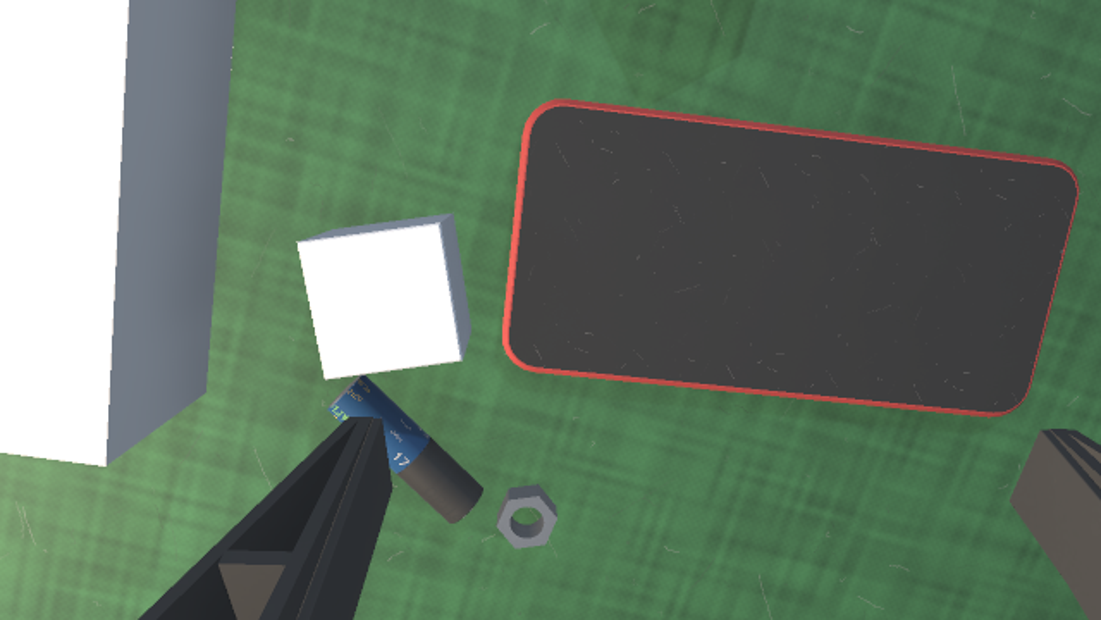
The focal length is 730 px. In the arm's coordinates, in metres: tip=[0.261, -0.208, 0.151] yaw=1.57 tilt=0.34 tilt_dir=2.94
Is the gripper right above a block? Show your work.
Block: at (387, 295)
Going straight down, the gripper lands at: (609, 306)
Gap right in the picture ≈ -0.058 m
Gap up in the picture ≈ 0.009 m
Picture right, in the arm's axes = (cos(yaw), sin(yaw)) = (cos(1.57), sin(1.57)) = (0.001, 1.000)
Picture up, in the arm's axes = (-sin(yaw), cos(yaw)) = (-1.000, 0.001)
Move = gap right × picture right + gap up × picture up = -0.058 × (0.001, 1.000) + 0.009 × (-1.000, 0.001) = (-0.009, -0.058) m
Goal = tip + move = (0.261, -0.208) + (-0.009, -0.058) = (0.252, -0.266) m
Length of the move = √((-0.009)² + (-0.058)²) = 0.059 m
Lined up (within 0.02 m)? 0.059 ≥ 0.02, so no
